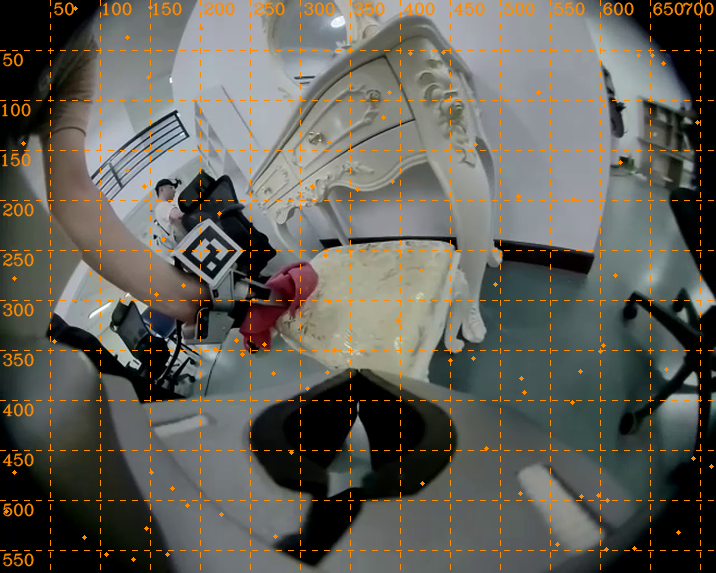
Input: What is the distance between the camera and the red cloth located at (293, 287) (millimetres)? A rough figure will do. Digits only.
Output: 290
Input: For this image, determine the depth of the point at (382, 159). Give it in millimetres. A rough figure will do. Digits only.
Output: 274
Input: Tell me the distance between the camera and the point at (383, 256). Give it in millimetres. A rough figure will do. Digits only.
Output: 288
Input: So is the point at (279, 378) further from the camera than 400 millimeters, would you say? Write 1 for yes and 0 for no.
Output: 1
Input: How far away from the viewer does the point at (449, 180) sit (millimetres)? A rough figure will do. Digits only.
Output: 237
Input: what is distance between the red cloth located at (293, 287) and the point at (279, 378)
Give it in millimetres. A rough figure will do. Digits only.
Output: 770
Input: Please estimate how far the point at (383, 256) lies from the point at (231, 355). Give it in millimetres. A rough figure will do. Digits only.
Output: 1499
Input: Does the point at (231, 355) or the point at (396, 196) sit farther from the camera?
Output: point at (231, 355)
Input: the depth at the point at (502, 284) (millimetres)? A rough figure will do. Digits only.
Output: 568
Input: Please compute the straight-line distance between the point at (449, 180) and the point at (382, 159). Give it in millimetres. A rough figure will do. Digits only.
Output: 129
